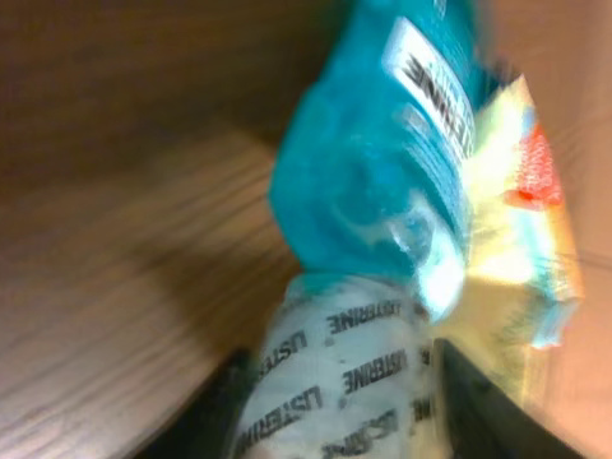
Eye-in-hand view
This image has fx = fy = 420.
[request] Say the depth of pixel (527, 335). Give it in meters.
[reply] Approximately 0.139 m.
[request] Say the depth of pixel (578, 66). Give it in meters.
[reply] Approximately 0.350 m.
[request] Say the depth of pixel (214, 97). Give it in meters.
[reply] Approximately 0.136 m.
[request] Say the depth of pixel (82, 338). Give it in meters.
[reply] Approximately 0.124 m.
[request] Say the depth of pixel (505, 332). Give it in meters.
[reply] Approximately 0.140 m.
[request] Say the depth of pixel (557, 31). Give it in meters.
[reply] Approximately 0.309 m.
